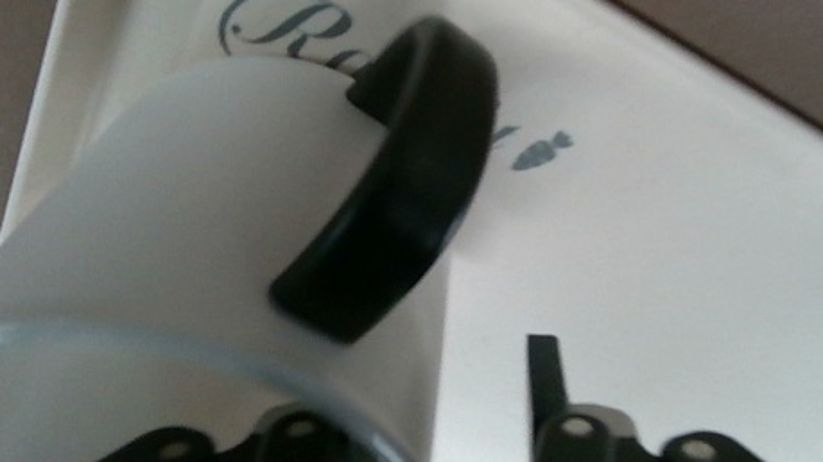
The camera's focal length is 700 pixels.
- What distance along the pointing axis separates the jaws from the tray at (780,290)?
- about 3.7 centimetres
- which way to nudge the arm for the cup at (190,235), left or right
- left
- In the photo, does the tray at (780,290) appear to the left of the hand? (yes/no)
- no
